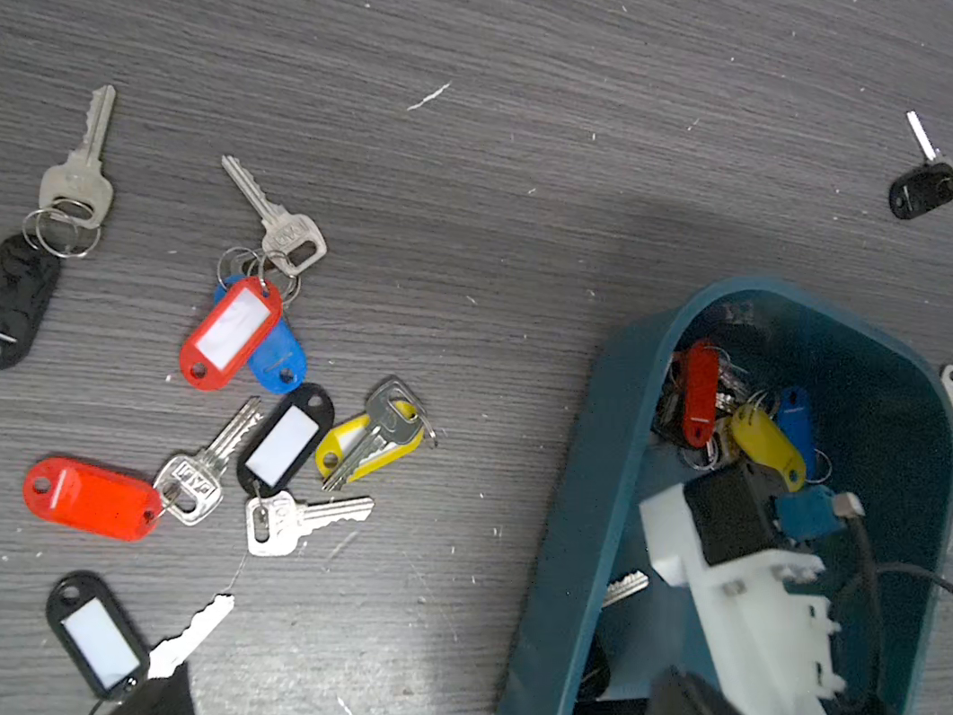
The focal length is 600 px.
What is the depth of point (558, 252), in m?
0.284
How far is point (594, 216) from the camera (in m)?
0.289
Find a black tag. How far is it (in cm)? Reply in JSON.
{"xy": [20, 285], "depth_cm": 22.1}
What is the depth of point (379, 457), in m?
0.257
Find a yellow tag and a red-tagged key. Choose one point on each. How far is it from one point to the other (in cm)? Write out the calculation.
Yellow tag: at (750, 438), depth ≈ 28.9 cm
Red-tagged key: at (242, 318), depth ≈ 23.5 cm
Difference in the image plane ≈ 23.4 cm
Depth difference = 28.9 - 23.5 = 5.4 cm
Distance = sqrt(difference in the image plane^2 + depth difference^2) = sqrt(23.4^2 + 5.4^2) = 24.0 cm
